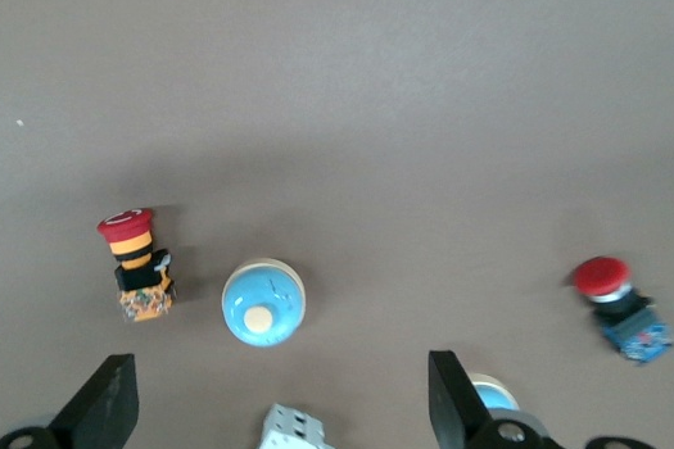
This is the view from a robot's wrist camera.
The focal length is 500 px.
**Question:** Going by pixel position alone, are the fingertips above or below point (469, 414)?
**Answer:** The fingertips appear above point (469, 414) in the picture.

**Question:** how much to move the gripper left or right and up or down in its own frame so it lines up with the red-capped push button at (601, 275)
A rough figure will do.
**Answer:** Move the gripper 23 centimeters right and 3 centimeters down.

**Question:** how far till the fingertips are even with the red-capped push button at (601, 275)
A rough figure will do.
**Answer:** 20 centimeters in the pointing direction.

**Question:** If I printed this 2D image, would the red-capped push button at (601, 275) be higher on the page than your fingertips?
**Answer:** Yes.

